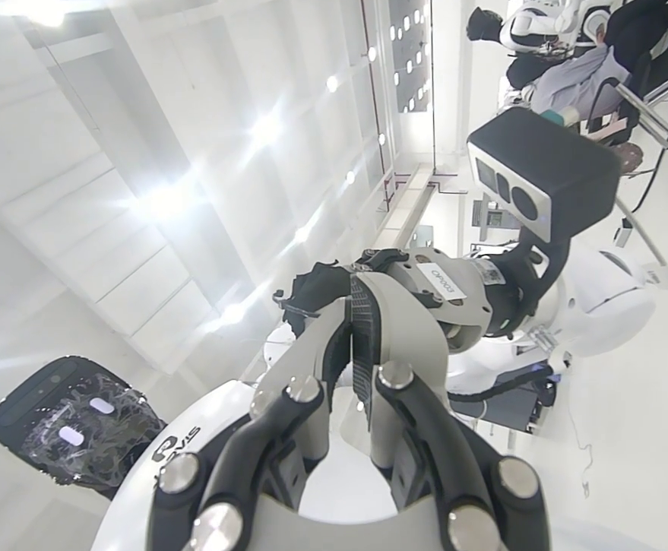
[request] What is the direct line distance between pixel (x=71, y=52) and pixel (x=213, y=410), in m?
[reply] ~3.31 m
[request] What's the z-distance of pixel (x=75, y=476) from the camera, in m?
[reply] Somewhere near 0.49 m.
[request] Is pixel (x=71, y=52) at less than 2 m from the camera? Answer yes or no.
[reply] no
